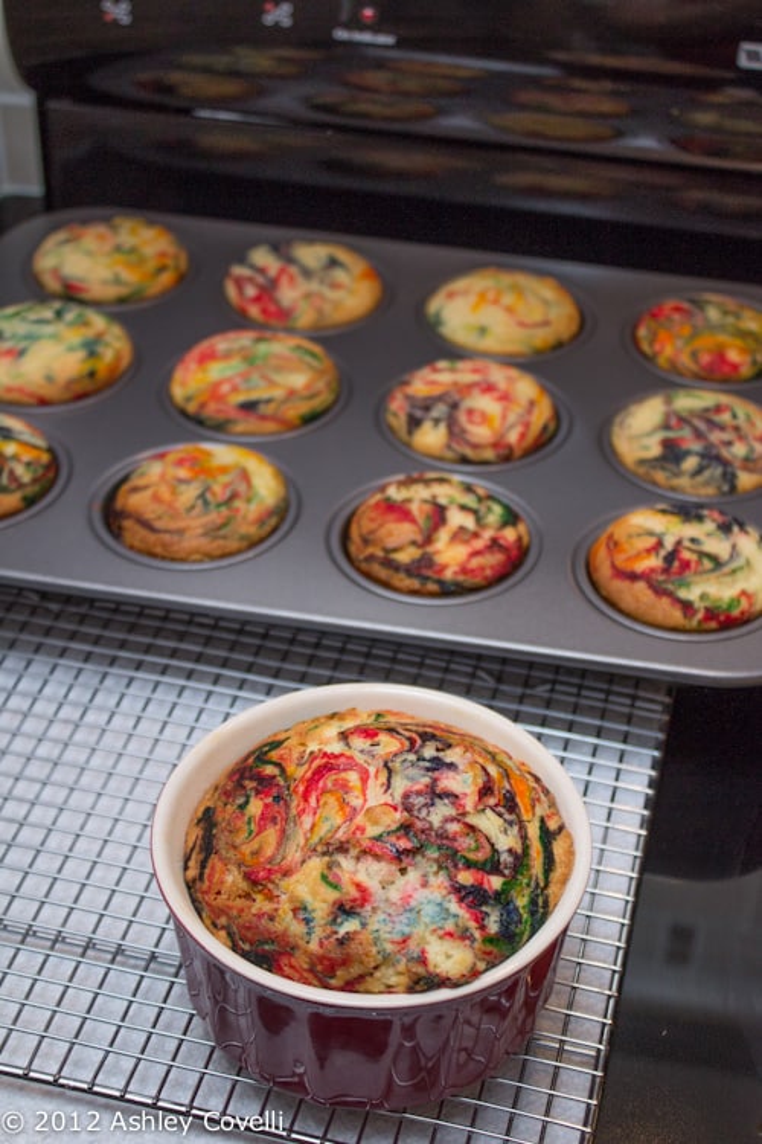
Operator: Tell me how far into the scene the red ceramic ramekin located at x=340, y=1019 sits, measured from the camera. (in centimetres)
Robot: Roughly 44.3 centimetres from the viewpoint.
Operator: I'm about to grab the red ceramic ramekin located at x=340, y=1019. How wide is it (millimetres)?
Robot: Approximately 101 millimetres.
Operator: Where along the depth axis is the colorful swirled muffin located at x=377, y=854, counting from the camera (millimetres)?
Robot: Estimated at 454 millimetres.
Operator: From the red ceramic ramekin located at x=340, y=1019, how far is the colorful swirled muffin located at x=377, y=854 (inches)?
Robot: Just about 1.5 inches.
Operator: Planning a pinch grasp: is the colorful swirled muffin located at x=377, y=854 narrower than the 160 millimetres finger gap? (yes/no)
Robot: yes
